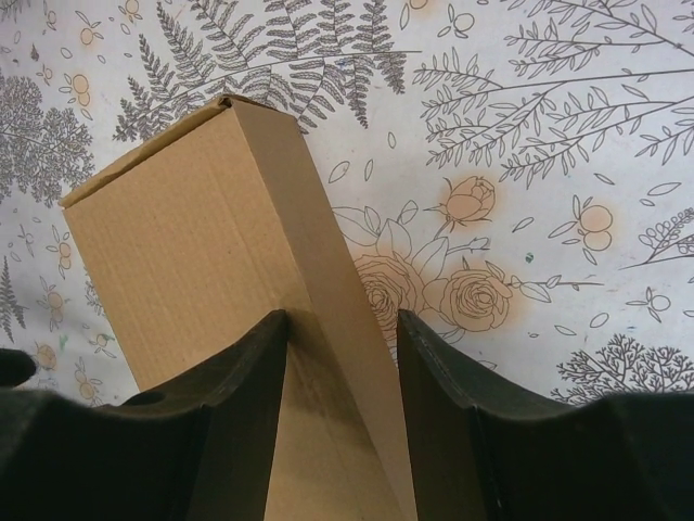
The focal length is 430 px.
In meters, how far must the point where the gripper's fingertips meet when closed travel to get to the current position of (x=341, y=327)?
0.008

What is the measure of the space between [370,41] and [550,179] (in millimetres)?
87

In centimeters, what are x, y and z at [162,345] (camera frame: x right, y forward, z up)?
(-7.4, 16.9, -3.2)

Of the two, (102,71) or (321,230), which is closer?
(321,230)

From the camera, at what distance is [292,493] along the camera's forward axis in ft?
0.53

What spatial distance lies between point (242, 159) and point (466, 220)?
0.09 m

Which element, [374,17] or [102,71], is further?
[102,71]

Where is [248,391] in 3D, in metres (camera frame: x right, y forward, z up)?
(-0.020, 0.087, -0.026)

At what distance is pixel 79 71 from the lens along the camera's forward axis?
0.22m

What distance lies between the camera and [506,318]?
0.552 feet

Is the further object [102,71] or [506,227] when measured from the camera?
[102,71]

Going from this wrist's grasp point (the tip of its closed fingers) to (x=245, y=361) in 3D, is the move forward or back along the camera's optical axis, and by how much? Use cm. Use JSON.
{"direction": "back", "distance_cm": 5.4}

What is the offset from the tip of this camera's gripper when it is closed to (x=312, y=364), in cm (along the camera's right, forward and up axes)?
(-1.1, -0.1, -1.5)

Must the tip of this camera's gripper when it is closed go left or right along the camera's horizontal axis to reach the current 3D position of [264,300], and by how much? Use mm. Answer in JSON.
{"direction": "left", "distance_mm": 28}

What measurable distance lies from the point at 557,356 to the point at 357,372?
79mm

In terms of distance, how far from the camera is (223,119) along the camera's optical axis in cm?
14.2

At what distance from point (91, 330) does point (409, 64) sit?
23.5cm

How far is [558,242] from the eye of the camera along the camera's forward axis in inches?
6.16

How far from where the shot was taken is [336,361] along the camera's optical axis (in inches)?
5.74

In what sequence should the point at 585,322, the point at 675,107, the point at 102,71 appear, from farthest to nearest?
the point at 102,71
the point at 585,322
the point at 675,107

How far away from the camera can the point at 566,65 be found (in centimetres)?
14.5

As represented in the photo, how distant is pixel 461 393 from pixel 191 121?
0.12 m

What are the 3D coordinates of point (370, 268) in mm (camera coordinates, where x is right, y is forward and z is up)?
(10, 185, -1)

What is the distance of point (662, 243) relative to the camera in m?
0.14

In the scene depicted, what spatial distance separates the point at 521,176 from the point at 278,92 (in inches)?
4.23

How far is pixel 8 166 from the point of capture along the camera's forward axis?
259 mm

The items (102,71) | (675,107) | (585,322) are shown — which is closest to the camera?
(675,107)
